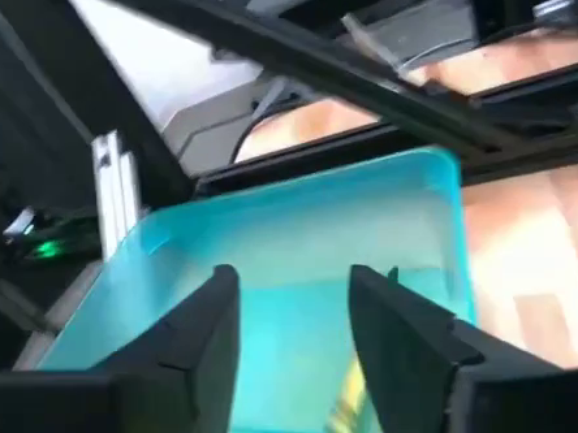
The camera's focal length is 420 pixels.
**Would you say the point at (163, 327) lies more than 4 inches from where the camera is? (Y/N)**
N

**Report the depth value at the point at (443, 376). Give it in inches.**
2.5 inches

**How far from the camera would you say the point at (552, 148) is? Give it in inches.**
9.3 inches

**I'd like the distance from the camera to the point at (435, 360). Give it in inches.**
2.6 inches

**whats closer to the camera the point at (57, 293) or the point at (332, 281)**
The point at (332, 281)

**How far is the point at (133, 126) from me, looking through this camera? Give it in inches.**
11.0 inches

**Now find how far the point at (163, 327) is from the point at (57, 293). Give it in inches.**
90.5 inches

